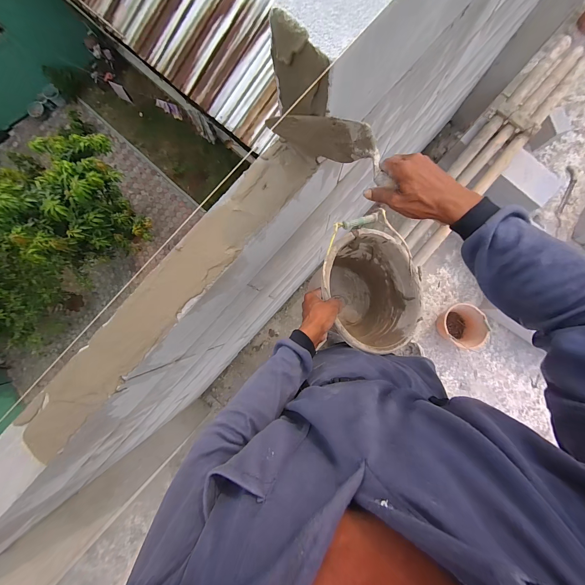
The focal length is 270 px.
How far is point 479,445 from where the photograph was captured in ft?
0.683

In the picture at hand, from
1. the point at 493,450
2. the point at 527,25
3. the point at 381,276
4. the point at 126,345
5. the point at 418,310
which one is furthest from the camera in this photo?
the point at 527,25

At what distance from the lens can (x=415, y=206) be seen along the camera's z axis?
0.365 m

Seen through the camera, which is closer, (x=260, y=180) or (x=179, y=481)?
(x=179, y=481)

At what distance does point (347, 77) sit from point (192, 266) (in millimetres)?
364

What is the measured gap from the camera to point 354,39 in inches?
11.15

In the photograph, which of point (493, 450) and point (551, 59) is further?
point (551, 59)

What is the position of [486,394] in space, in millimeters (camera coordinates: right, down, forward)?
(1367, 721, 1881)

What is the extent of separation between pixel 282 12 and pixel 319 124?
0.393 feet

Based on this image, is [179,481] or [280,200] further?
[280,200]

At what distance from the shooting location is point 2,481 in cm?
46.6

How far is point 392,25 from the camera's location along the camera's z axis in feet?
1.068

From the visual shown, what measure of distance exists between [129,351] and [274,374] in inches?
10.22

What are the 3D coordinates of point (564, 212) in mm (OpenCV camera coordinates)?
(2055, -605, 2017)

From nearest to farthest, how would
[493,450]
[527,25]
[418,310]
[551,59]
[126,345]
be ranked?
[493,450] < [126,345] < [418,310] < [527,25] < [551,59]

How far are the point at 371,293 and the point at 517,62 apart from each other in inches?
69.65

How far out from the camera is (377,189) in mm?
404

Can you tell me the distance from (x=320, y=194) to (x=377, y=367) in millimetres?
392

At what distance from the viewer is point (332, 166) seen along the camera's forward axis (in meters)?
0.540

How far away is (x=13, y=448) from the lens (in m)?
0.472

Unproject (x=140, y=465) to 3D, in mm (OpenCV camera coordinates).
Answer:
(-629, 715, 1103)

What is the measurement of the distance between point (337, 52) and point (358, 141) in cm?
12.4

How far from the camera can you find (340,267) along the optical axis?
0.777m
